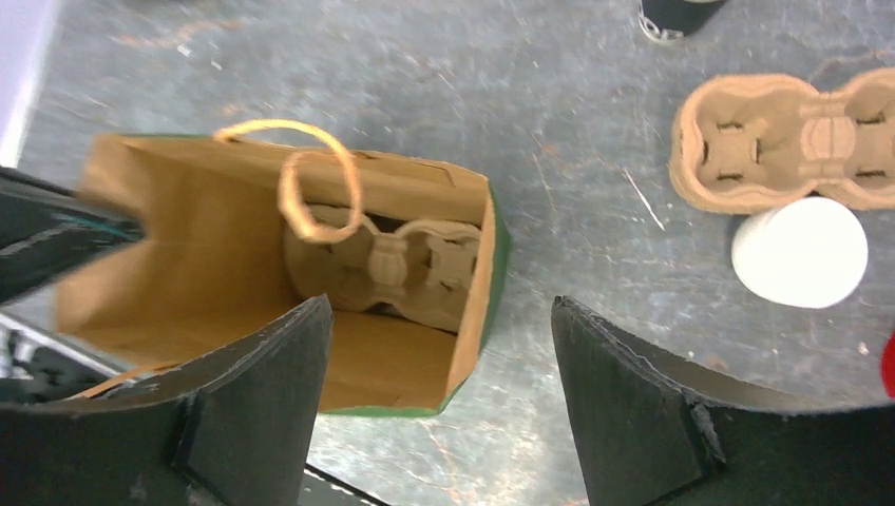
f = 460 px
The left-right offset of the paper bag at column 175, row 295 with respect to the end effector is 0.19 m left.
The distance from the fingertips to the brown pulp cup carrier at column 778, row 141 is 0.38 m.
